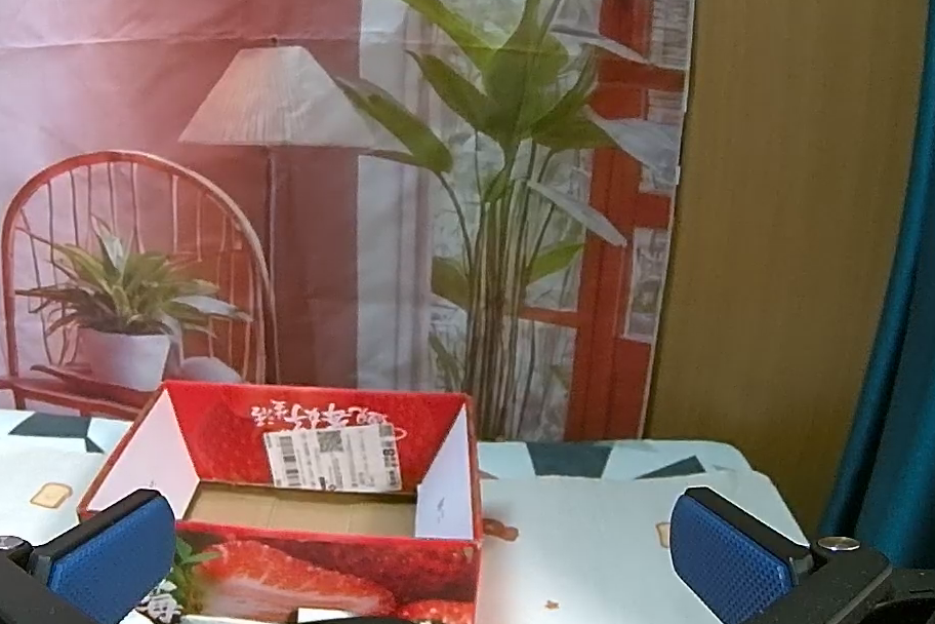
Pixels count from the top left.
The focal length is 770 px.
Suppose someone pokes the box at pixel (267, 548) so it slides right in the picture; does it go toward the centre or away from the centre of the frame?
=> toward the centre
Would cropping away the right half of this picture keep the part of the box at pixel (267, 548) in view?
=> yes
